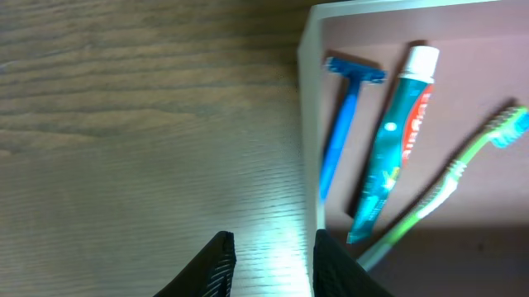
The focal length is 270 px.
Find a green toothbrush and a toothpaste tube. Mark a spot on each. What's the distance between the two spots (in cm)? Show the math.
Green toothbrush: pixel (506, 128), depth: about 19.5 cm
Toothpaste tube: pixel (397, 132), depth: about 19.4 cm
Gap across the image: about 8.1 cm
Depth gap = 19.5 - 19.4 = 0.1 cm
Total distance = sqrt(gap across the image^2 + depth gap^2) = sqrt(8.1^2 + 0.1^2) = 8.1 cm
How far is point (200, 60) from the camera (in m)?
0.202
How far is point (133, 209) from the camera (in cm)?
22.5
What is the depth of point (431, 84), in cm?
19.3
